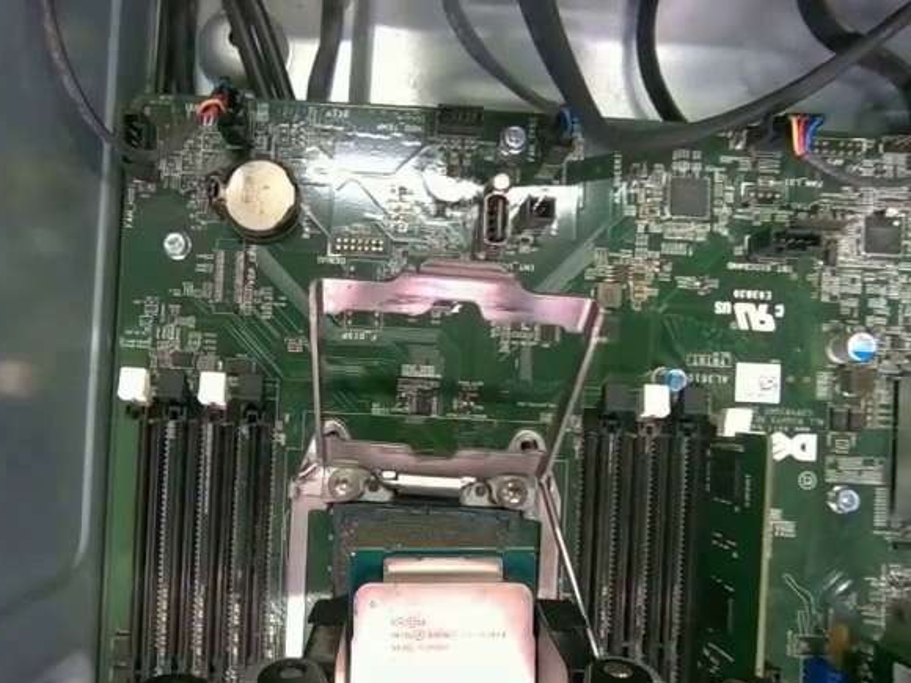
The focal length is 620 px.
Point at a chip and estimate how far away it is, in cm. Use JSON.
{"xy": [688, 192], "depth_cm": 18.0}
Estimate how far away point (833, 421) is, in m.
0.179
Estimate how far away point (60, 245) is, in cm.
15.1
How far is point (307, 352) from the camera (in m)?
0.178
